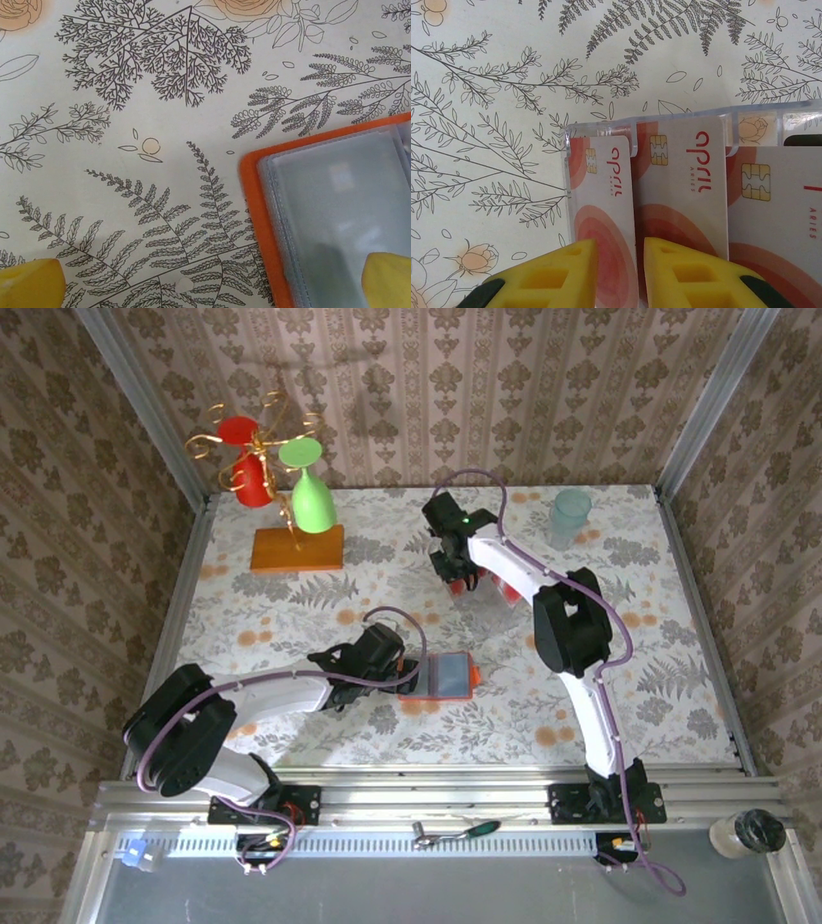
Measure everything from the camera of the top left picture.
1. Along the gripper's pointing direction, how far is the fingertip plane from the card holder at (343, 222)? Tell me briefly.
Close to 3.1 centimeters.
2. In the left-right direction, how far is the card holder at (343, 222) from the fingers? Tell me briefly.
5.5 centimeters to the right, approximately.
